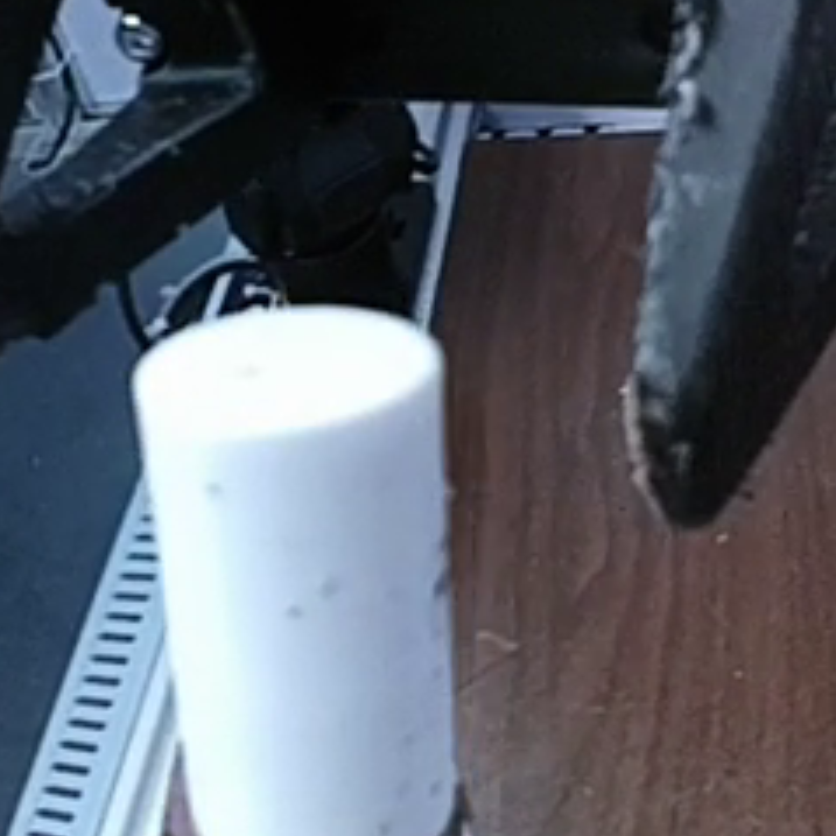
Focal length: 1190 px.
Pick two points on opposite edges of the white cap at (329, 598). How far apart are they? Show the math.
Physical size ≈ 1.4 cm
Edge pixels: (166, 604), (449, 595)
Size in the image = √((449 − 166)² + (604 − 595)²) = 283 px
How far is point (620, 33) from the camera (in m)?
0.13
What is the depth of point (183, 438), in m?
0.05
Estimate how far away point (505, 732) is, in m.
0.43
